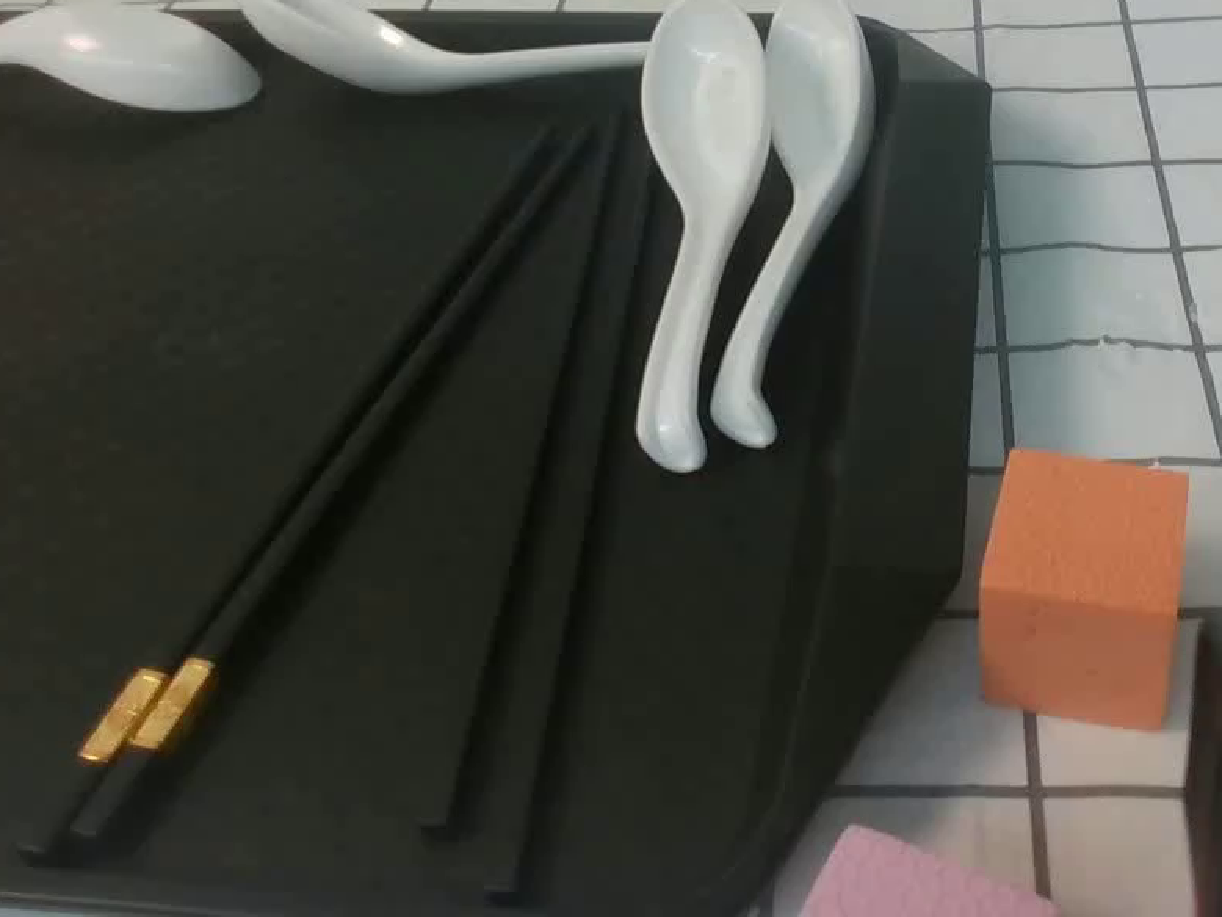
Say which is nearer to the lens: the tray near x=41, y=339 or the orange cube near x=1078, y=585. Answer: orange cube
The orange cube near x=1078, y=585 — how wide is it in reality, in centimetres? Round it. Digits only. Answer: 3
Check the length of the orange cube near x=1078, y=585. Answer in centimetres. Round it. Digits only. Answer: 5
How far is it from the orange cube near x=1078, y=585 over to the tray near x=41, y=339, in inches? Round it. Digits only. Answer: 11
